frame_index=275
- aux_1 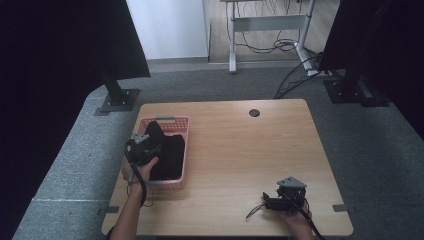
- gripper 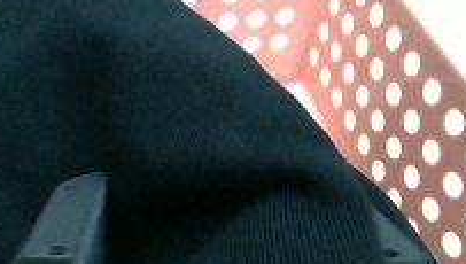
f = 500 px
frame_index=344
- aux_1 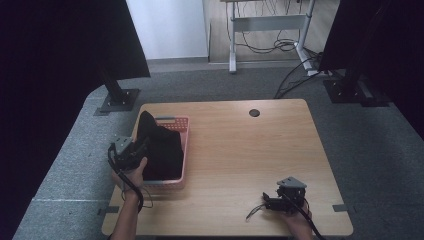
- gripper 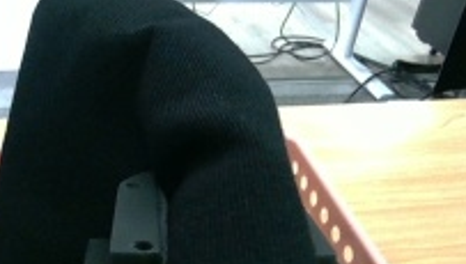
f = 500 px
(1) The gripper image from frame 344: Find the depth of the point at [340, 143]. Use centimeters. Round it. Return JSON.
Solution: {"estimate_cm": 48}
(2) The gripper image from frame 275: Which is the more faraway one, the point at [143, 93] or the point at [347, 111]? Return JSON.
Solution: {"estimate": "point at [347, 111]"}
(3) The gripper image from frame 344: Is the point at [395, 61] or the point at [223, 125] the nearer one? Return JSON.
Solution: {"estimate": "point at [223, 125]"}
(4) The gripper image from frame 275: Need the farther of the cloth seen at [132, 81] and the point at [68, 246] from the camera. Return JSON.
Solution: {"estimate": "cloth seen at [132, 81]"}
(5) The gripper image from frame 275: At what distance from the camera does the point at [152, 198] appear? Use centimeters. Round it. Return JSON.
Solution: {"estimate_cm": 9}
